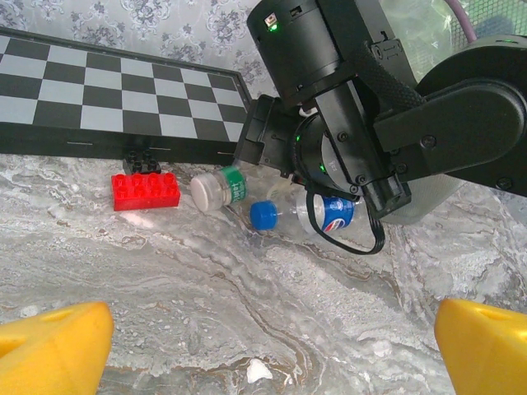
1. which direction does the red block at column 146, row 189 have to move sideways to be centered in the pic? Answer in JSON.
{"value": "right"}
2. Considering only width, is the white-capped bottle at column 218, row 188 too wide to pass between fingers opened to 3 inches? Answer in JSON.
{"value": false}
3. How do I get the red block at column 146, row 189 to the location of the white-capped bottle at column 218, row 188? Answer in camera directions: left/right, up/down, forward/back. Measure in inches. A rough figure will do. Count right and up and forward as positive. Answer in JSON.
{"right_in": 3, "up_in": 0, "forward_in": 0}
